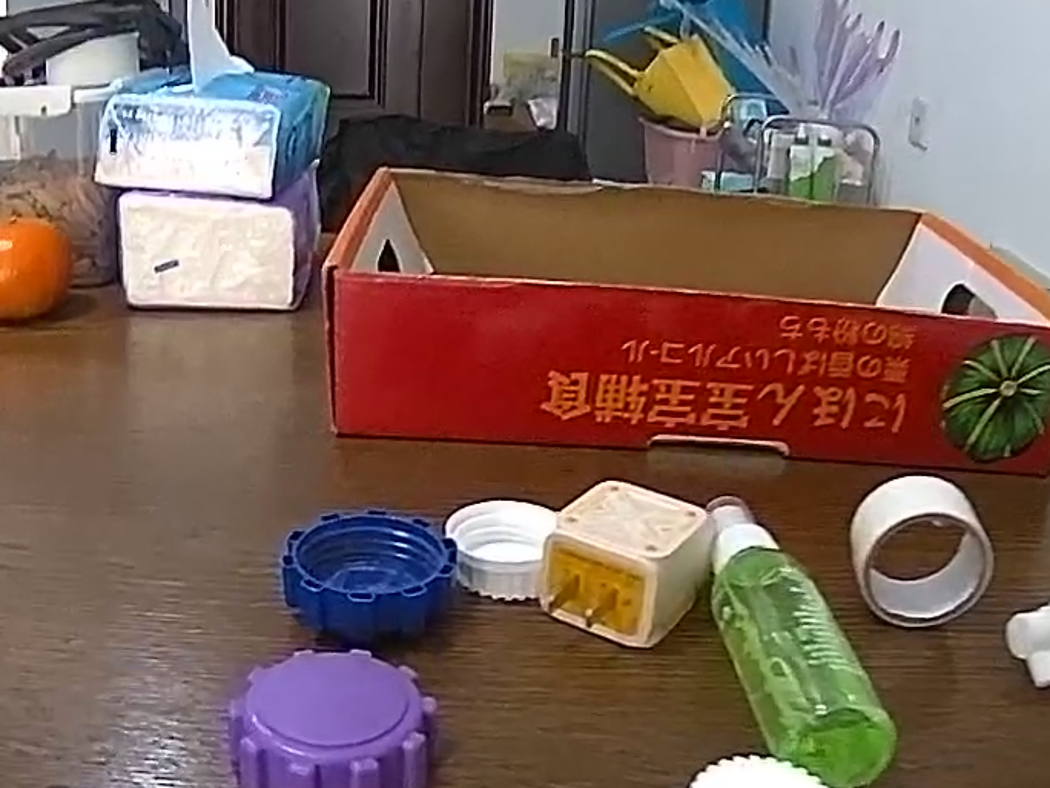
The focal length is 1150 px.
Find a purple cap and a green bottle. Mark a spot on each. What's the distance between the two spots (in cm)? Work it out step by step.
Purple cap: at (324, 735), depth ≈ 27.4 cm
Green bottle: at (802, 679), depth ≈ 28.6 cm
Offset across the image ≈ 12.1 cm
Depth offset = 28.6 − 27.4 = 1.2 cm
Straight-line distance = √(offset across the image² + depth offset²) = √(12.1² + 1.2²) = 12.2 cm
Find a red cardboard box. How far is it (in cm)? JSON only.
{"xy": [487, 311], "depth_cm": 43.9}
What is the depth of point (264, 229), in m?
0.59
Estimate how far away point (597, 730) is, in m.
0.31
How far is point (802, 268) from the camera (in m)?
0.65
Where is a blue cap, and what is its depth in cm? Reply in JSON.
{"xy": [359, 575], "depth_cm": 35.8}
